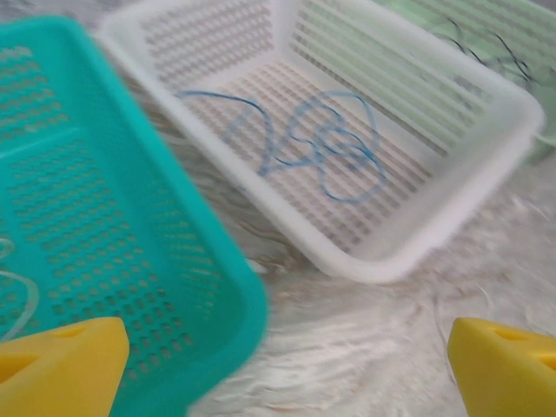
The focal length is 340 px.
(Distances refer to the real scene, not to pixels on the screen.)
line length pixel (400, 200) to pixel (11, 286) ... 35.5 centimeters
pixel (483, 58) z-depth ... 49.8 centimeters
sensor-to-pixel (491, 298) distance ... 30.8 centimeters
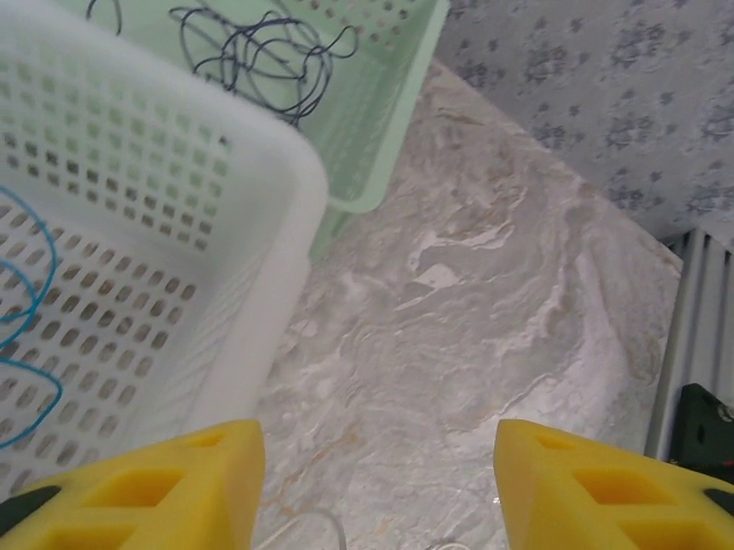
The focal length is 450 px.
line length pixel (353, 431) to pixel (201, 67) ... 28.5 centimeters
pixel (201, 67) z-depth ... 33.7 centimeters
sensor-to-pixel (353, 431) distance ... 26.0 centimeters
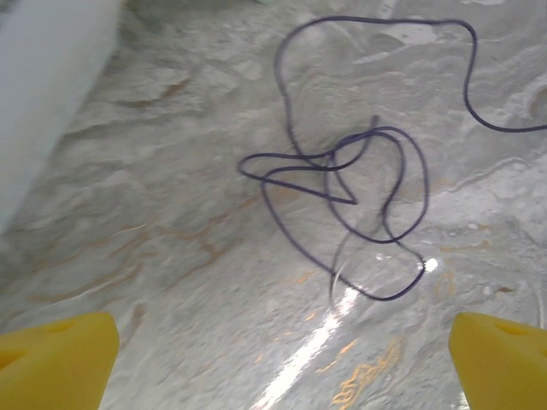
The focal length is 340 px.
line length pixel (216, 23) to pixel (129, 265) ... 13.9 centimeters
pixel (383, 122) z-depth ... 20.1 centimeters
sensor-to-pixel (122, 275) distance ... 16.5 centimeters
